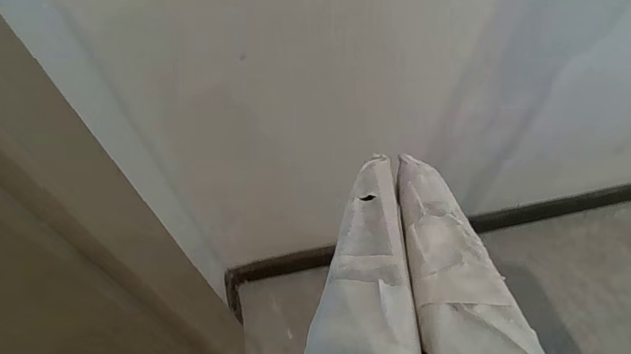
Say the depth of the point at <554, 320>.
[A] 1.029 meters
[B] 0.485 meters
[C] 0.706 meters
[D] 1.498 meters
C
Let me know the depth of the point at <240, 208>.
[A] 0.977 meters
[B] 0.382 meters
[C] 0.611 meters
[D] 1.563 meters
C
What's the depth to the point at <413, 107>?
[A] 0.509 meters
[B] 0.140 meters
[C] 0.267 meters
A
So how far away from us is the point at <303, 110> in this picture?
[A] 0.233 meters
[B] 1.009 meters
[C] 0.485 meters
C
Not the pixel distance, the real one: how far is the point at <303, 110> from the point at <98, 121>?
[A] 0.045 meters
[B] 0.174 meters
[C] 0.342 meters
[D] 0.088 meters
B
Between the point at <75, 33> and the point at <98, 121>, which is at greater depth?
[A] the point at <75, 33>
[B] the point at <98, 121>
B
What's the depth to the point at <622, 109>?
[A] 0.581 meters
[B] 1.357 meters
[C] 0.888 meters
A
